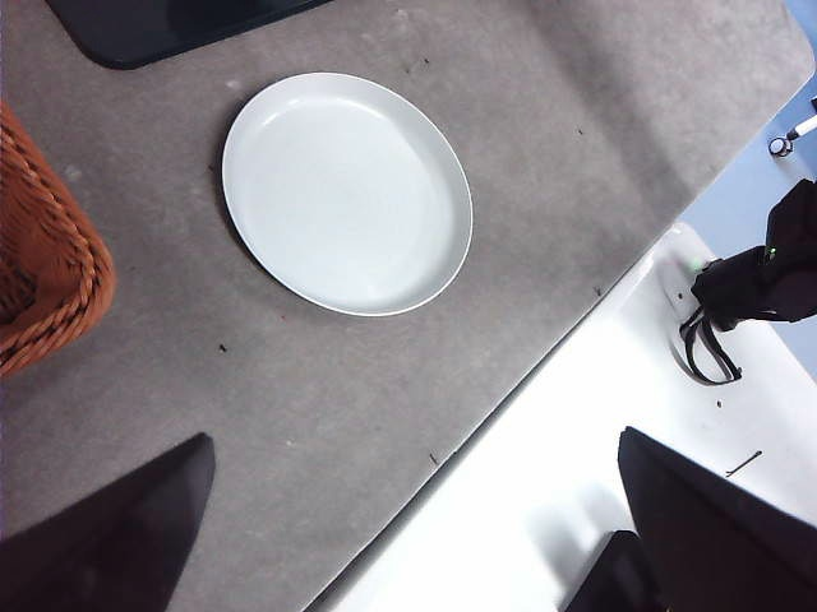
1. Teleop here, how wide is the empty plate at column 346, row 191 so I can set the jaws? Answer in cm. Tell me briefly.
Looks like 18.9 centimeters.
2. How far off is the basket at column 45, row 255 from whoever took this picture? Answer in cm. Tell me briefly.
Somewhere near 29.6 centimeters.
